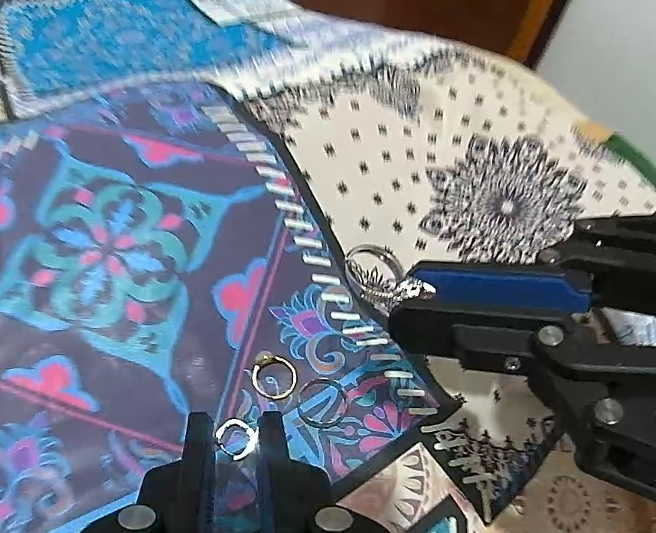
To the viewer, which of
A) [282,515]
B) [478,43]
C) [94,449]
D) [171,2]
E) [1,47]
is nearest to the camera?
[282,515]

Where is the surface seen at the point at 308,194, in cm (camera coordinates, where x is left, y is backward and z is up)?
(1.0, -24.3, 3.7)

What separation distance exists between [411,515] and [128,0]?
0.565 m

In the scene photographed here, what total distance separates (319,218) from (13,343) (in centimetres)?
15.9

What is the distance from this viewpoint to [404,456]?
0.611 ft

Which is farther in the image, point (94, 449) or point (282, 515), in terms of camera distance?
point (94, 449)

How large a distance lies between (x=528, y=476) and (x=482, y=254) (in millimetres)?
119

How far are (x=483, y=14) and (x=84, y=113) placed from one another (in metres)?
1.901

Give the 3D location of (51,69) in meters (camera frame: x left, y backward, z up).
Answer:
(0.231, -0.335, 0.181)

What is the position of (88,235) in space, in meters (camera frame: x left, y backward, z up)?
(0.106, -0.192, 0.016)

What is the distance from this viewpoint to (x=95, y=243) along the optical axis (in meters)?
0.192

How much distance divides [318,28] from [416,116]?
8.64 inches

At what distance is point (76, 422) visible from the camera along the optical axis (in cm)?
15.8

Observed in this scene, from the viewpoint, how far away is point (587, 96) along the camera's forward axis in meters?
1.009

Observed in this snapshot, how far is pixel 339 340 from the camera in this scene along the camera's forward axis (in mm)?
218

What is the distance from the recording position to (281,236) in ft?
0.744

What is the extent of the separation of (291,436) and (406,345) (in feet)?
0.252

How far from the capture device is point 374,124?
0.285 meters

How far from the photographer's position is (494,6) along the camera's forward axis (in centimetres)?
161.2

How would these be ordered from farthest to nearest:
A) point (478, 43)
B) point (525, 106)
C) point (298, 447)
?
point (478, 43)
point (525, 106)
point (298, 447)

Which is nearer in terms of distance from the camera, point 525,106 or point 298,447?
point 298,447

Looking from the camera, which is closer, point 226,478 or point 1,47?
point 226,478

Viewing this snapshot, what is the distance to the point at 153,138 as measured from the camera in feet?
0.759
